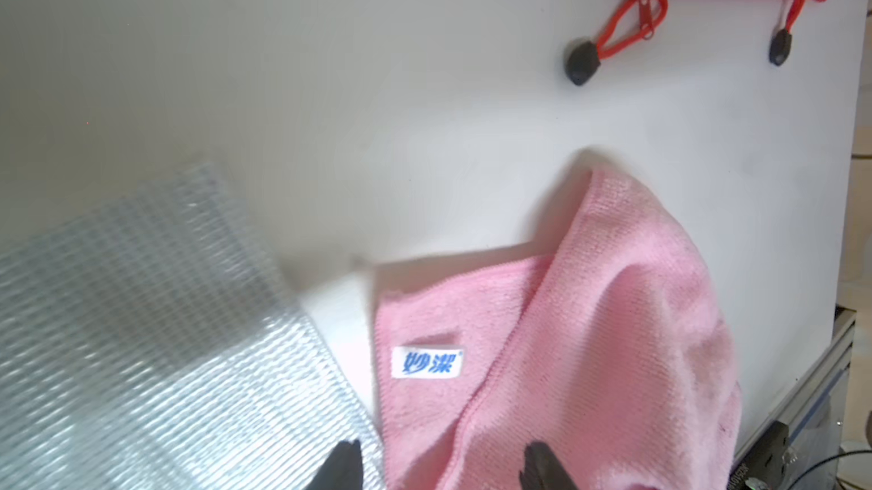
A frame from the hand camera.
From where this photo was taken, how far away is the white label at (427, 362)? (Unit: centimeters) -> 15.1 centimetres
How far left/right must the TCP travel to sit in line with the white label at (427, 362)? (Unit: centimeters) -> 0.7 centimetres to the left
